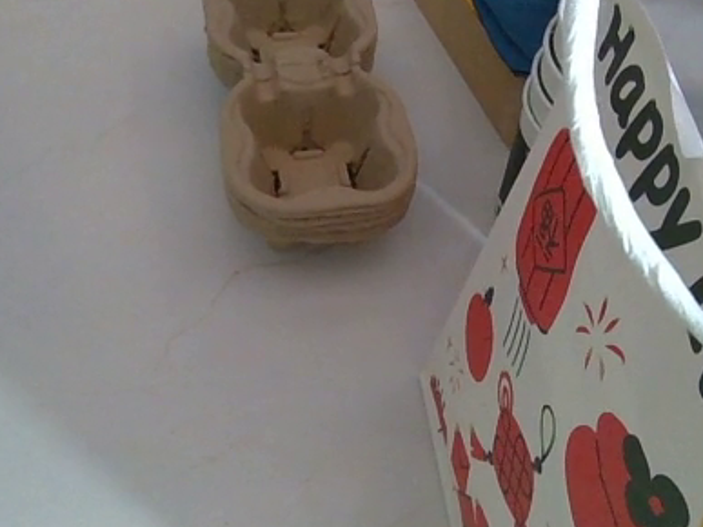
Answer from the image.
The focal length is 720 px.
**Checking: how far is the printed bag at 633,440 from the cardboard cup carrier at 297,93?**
Around 30 centimeters

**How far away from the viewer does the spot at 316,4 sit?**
Around 49 centimeters

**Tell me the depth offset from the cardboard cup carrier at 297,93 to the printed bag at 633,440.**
Around -24 centimeters

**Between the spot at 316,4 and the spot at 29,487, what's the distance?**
Around 35 centimeters

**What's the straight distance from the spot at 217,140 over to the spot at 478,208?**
Around 18 centimeters

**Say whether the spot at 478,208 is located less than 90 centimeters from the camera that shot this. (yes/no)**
Yes

